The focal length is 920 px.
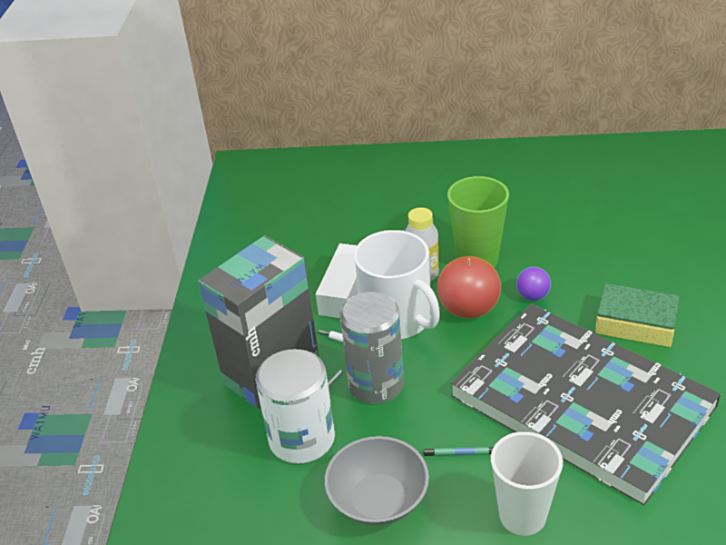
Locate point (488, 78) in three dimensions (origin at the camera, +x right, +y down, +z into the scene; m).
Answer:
(0.193, -0.297, 1.408)

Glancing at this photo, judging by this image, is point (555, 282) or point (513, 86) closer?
point (555, 282)

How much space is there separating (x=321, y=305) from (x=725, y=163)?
664 millimetres

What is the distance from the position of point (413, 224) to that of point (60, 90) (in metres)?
0.989

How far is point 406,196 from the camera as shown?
137.3cm

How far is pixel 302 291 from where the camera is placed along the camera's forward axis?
1040mm

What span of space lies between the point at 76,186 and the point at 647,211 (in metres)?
1.236

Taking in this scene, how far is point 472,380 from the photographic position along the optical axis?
3.457 feet

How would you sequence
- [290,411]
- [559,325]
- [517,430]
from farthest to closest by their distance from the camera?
[559,325]
[517,430]
[290,411]

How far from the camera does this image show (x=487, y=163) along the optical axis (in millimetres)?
1424

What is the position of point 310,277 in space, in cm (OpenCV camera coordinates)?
(-7.1, 0.7, 124.7)

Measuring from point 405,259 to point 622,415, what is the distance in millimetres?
334

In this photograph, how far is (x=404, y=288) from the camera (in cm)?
109.2

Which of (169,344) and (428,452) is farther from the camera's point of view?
(169,344)

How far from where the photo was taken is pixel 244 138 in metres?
1.493

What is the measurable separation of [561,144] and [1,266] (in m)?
1.584

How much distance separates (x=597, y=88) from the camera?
55.65 inches

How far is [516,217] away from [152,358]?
108.3 centimetres

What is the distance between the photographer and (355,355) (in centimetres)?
101.7

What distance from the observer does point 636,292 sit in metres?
1.126

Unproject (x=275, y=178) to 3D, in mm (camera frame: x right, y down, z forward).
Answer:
(-137, -147, 1435)

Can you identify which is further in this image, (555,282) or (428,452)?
(555,282)

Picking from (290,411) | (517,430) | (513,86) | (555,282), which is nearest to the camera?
(290,411)
